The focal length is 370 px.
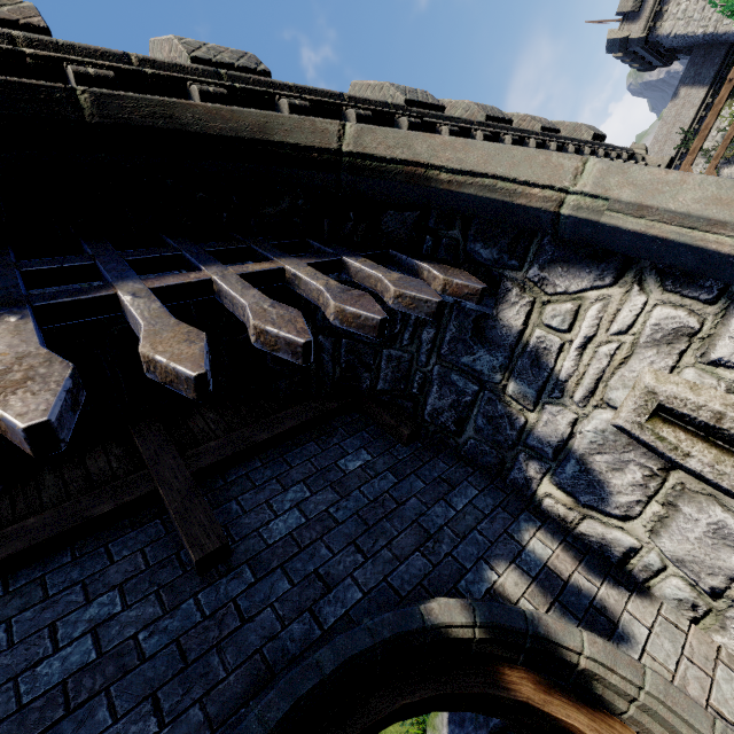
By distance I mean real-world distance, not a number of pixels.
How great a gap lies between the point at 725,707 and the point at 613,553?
967 millimetres

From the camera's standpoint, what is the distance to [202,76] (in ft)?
13.2

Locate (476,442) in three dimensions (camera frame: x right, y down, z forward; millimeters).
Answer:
(1109, 760, 3715)

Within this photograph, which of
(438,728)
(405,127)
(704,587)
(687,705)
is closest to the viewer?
(687,705)

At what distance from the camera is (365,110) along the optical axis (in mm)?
5145

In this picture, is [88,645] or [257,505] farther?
[257,505]

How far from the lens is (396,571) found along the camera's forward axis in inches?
110

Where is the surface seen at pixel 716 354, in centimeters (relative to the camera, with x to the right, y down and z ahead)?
(207, -7, 218)

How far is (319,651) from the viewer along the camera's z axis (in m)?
2.11

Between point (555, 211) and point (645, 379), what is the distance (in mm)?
1259

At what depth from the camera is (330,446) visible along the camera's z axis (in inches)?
149

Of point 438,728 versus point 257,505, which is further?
point 438,728

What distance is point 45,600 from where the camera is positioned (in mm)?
2387

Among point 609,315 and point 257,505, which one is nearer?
point 609,315

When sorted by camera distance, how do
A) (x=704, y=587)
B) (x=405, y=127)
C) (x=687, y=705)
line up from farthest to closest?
(x=405, y=127) → (x=704, y=587) → (x=687, y=705)

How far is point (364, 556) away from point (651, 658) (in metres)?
2.06

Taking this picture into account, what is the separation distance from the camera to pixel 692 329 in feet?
7.30

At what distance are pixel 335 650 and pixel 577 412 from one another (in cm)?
238

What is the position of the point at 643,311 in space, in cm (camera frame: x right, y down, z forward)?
(179, -36, 238)

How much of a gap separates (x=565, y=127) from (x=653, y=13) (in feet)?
111

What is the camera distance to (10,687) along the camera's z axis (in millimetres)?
2031

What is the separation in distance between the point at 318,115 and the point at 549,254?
3.73 metres

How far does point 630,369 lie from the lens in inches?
99.9
